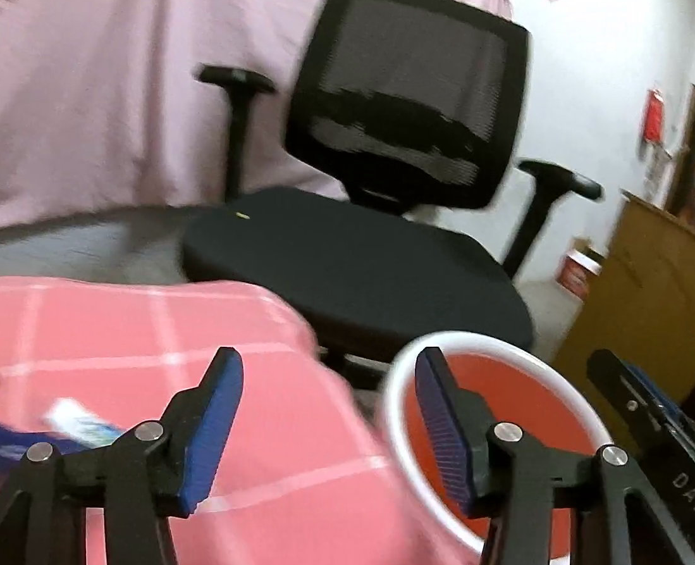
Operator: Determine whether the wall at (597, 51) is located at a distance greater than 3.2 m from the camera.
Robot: Nope.
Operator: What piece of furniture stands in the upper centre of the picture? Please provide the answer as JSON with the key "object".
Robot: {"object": "office chair"}
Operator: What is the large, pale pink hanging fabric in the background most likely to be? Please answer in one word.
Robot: Curtain
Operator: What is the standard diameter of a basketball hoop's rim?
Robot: The rim of a standard basketball hoop has an inside diameter of 18 inches, or approximately 46 centimetres.
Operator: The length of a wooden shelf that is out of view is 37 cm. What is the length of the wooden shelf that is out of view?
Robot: The wooden shelf is 37 cm long.
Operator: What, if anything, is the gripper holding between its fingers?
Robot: The gripper does not appear to be holding anything.
